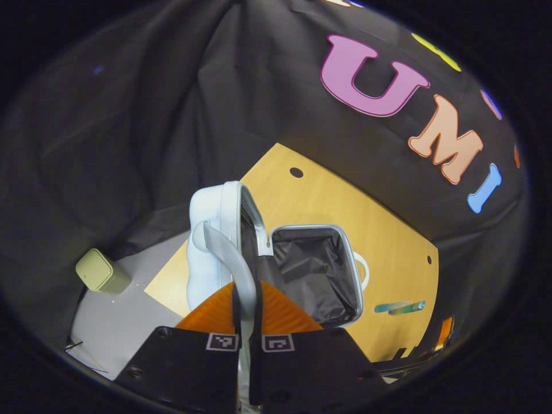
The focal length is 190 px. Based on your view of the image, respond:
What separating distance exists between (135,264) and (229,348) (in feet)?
3.36

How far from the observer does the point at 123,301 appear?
571 millimetres

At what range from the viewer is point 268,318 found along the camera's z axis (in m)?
0.09

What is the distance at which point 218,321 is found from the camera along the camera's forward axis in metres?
0.08

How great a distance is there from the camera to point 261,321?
0.09 metres

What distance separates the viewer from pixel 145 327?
1.782ft

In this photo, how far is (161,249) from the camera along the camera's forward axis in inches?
32.88

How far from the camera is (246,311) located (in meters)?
0.10

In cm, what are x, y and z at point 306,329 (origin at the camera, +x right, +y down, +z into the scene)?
(1.9, 7.5, 7.9)

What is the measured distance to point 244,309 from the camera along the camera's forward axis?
0.11 meters

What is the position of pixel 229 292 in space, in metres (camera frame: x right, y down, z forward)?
(-0.031, 0.068, 0.114)

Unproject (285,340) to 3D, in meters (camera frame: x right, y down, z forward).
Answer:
(0.007, 0.069, 0.063)

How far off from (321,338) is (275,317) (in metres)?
0.04

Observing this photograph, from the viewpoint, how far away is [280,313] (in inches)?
3.76
